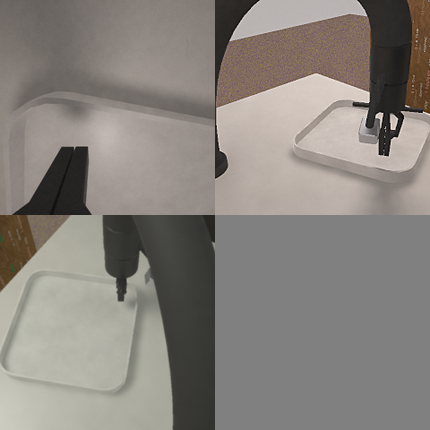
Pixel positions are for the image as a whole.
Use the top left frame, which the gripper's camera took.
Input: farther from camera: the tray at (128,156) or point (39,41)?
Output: The tray at (128,156) is further away.
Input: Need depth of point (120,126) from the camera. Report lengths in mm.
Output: About 122mm from the camera.
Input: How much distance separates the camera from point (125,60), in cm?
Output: 10.5cm, roughly.
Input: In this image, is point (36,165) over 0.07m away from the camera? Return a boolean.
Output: True
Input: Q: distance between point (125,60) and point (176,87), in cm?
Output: Roughly 5.5cm.
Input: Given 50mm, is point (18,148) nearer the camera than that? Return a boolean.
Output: False
